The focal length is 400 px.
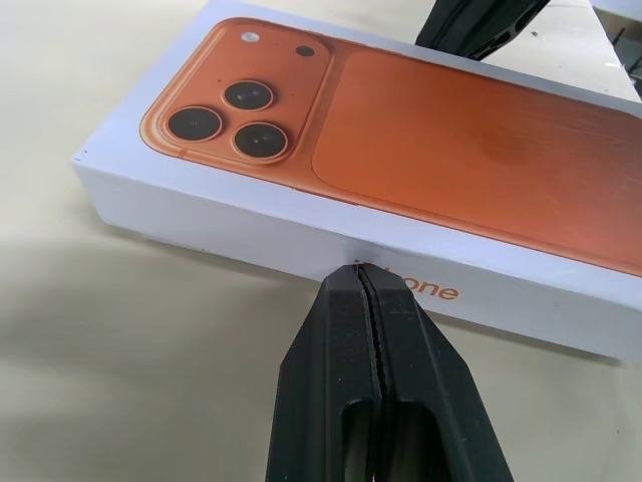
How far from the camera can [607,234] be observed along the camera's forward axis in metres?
0.10

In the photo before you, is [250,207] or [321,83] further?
[321,83]

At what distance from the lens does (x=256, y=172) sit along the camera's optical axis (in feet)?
0.33

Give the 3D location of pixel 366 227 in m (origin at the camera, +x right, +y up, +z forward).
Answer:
(0.011, 0.004, 0.094)

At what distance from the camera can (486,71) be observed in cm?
14.1

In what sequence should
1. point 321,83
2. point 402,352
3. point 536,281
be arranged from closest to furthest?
1. point 402,352
2. point 536,281
3. point 321,83

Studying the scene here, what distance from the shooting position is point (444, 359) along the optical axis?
6.4cm

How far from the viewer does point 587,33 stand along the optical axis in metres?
0.32

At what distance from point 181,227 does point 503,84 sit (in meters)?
0.12

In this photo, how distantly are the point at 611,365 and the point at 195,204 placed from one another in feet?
0.46

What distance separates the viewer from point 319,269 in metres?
0.11

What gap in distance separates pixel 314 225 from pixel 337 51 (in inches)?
2.94

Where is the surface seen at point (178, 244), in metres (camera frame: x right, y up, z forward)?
(-0.042, -0.001, 0.117)

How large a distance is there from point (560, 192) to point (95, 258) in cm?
14.0

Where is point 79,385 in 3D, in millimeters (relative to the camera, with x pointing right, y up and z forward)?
(-63, -37, 102)

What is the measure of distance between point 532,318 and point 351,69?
0.09 meters

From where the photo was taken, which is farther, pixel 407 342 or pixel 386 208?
pixel 386 208

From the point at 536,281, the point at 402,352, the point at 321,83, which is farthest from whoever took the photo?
the point at 321,83

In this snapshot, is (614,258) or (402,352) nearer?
(402,352)

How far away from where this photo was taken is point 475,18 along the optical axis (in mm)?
148

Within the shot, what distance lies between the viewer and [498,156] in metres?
0.11

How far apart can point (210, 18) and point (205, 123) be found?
0.183 feet

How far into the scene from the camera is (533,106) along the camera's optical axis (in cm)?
13.1
